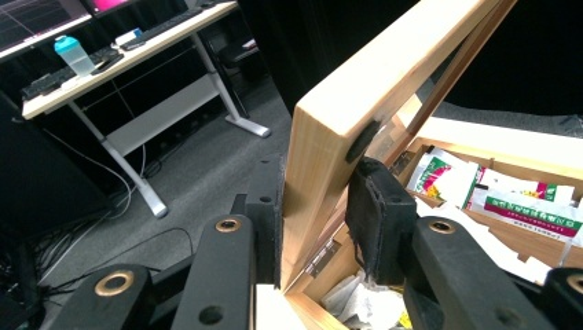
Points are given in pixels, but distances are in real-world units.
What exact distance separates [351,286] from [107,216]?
182.3 centimetres

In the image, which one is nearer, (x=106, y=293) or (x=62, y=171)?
(x=106, y=293)

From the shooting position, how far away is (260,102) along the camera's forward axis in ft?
7.15

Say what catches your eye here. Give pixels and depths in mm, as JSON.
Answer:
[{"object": "desk", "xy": [136, 58], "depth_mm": 1218}, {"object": "bottle", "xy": [70, 55], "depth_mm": 1181}]

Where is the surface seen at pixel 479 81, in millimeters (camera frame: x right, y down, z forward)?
(810, -360, 1279)

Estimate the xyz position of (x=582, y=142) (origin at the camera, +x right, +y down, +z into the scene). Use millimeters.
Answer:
(346, -27, 353)

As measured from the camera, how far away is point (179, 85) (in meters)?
1.77

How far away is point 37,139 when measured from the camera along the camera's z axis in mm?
1332

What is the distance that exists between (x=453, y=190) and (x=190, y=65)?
5.819 ft

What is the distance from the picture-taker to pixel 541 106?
3.805 ft

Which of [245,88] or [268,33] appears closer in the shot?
[268,33]

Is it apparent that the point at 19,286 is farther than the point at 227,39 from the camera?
No

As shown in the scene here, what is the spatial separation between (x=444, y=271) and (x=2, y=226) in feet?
6.92

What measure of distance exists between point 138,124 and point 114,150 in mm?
189

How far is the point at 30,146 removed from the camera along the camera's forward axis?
4.391ft

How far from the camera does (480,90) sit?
1.30 meters

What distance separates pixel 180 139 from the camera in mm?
2104

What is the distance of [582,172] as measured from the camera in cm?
24.3
